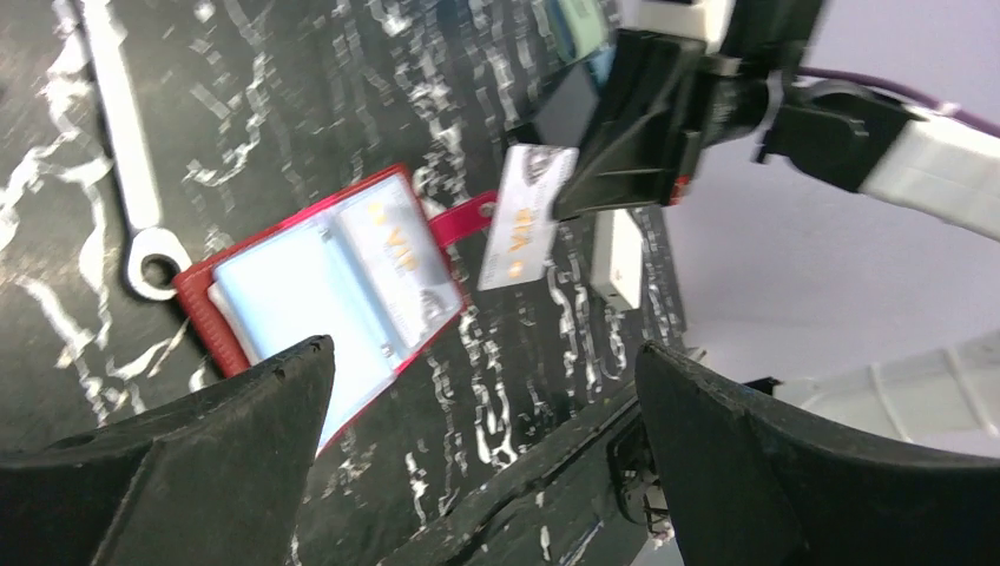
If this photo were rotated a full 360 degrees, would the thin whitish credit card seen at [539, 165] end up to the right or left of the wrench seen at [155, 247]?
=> right
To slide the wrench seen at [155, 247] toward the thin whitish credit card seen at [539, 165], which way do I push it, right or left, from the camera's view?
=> right
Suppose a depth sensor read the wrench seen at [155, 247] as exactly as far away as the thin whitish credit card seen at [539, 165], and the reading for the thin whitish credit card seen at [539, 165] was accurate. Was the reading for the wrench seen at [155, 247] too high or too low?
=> too high
